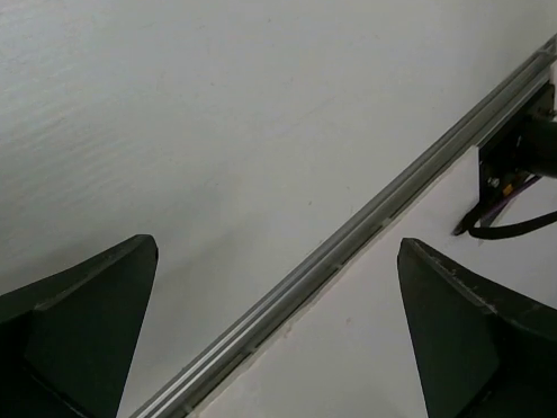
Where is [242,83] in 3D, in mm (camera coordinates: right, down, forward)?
(-19, -65, 230)

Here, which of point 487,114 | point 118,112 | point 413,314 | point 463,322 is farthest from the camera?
point 487,114

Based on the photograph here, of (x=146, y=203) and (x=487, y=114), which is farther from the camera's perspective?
(x=487, y=114)

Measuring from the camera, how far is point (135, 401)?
0.769 feet

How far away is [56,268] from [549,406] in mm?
182

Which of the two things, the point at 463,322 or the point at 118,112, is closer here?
the point at 463,322

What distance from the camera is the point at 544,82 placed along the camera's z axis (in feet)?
1.63

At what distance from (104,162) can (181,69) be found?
0.06 meters

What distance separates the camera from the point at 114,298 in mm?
119

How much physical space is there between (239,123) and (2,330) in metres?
0.17

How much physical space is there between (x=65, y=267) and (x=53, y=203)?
0.03 meters

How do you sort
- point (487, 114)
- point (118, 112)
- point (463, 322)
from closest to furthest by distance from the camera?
point (463, 322) → point (118, 112) → point (487, 114)

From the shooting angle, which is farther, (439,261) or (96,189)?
(96,189)

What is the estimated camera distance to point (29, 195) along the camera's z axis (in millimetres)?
174

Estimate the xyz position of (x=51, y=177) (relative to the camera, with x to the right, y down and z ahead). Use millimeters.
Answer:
(-91, -13, 178)

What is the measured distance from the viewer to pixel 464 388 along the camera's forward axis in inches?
3.64

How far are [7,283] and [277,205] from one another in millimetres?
146

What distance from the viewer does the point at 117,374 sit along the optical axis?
122mm

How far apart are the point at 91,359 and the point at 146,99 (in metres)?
0.12

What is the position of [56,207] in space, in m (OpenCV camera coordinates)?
(-0.090, -0.001, 0.182)

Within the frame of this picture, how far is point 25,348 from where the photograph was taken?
0.267 ft

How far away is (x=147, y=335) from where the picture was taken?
0.751 ft

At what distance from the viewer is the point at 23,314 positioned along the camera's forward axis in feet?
0.27
